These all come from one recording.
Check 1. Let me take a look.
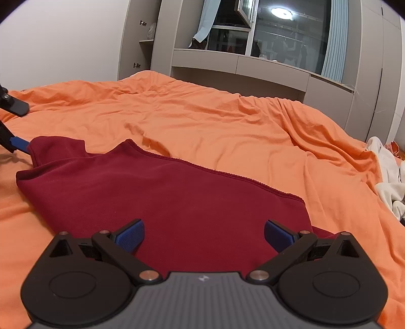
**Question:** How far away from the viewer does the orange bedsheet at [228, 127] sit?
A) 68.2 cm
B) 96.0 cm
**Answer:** A

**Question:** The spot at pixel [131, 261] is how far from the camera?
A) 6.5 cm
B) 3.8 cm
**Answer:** A

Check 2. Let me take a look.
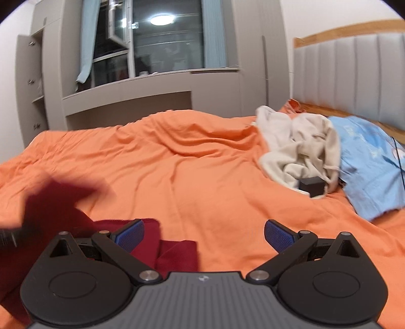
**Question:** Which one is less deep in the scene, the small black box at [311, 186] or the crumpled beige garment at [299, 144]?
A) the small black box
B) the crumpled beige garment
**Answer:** A

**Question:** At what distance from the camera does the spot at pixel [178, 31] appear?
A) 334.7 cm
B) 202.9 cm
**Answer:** B

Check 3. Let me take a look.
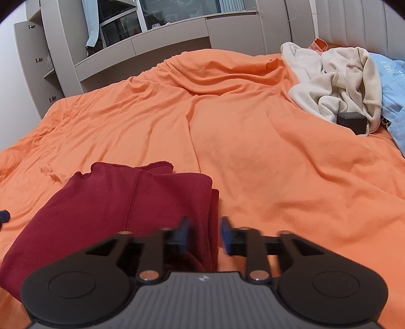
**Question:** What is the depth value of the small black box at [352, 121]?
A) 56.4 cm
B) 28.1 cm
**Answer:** B

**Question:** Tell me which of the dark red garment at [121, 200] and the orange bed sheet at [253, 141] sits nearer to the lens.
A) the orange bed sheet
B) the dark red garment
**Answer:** B

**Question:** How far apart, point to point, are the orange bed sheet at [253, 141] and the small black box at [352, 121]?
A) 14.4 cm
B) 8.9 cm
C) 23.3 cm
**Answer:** C

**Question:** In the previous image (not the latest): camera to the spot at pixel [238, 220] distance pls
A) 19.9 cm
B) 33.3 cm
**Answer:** B

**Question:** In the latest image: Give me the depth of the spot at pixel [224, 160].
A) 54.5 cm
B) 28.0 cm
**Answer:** B

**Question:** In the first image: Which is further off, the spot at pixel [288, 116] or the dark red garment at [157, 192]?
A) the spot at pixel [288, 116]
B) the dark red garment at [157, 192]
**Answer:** A

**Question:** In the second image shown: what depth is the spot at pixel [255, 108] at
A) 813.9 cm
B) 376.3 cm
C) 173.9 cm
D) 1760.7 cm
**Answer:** C

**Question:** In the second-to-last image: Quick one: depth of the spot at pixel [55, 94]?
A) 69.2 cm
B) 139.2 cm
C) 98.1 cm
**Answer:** B

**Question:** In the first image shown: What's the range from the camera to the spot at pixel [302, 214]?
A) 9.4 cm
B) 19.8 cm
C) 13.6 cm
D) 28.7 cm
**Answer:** D

